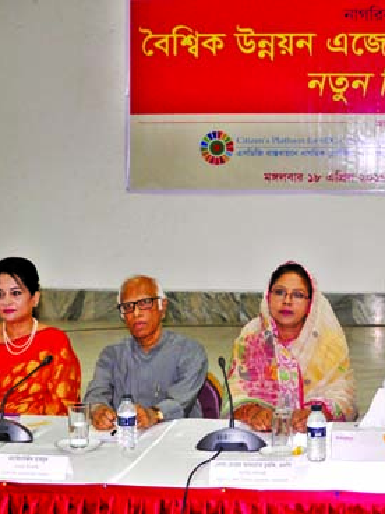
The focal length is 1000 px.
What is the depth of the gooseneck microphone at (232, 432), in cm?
257.0
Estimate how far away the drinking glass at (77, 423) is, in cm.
259.6
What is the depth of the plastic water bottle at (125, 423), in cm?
259.4
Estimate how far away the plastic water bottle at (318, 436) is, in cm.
244.9
